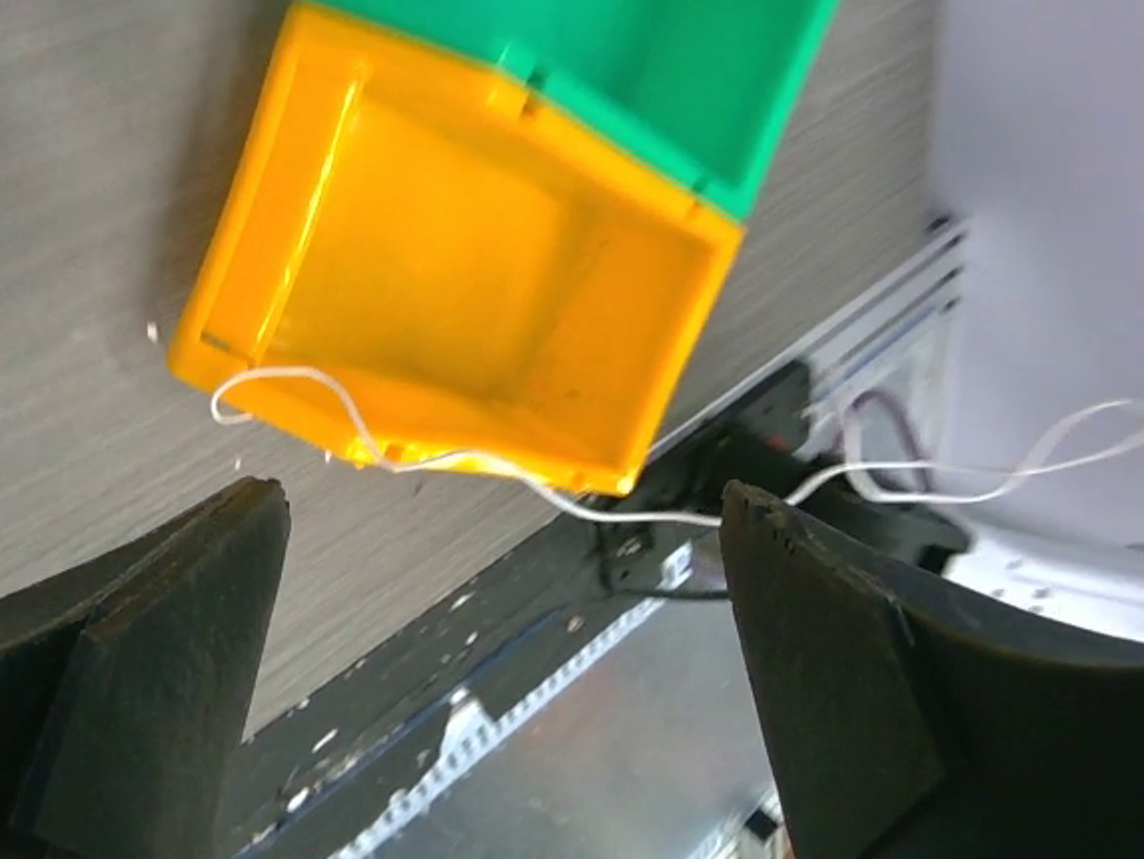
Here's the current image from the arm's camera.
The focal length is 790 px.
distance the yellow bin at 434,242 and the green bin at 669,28 0.145 meters
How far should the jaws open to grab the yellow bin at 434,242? 0.119 meters
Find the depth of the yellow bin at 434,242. 0.318 meters
